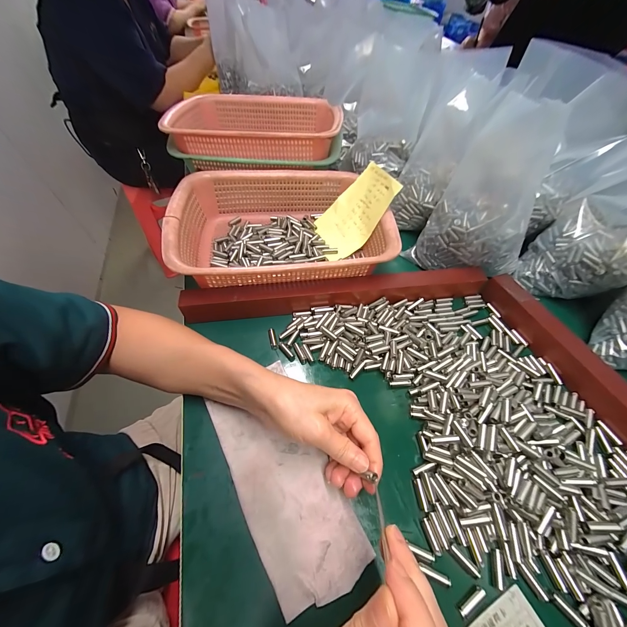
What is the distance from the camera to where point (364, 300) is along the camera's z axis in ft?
1.20

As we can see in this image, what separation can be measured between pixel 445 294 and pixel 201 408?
0.35 meters

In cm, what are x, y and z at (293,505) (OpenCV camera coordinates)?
(-1.8, 16.8, 23.4)

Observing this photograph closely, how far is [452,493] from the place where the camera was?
0.24 metres

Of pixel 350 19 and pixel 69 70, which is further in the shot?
pixel 69 70

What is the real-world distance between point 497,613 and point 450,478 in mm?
87

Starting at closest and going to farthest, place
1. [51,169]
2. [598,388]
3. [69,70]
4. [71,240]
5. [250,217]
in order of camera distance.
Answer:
[598,388]
[250,217]
[69,70]
[51,169]
[71,240]

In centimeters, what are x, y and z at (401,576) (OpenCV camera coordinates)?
(4.1, 12.3, 12.6)

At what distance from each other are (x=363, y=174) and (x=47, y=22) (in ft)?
3.16

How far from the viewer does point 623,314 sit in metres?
0.31

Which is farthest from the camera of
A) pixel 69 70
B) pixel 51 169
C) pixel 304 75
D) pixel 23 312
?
pixel 51 169

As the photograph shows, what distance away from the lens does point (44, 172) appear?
1.09 metres

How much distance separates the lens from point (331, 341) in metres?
0.32

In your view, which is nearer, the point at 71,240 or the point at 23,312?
the point at 23,312

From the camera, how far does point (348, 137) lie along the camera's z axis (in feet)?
1.81

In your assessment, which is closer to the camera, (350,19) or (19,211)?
(350,19)

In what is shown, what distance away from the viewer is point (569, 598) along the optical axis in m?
0.20

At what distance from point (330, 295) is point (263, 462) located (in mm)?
208

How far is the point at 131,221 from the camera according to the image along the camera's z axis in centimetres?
137.8

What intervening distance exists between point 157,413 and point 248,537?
359mm

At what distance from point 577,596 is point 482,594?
0.239 ft

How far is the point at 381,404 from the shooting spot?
30.2 centimetres

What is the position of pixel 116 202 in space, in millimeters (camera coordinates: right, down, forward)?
(-954, -536, 1301)
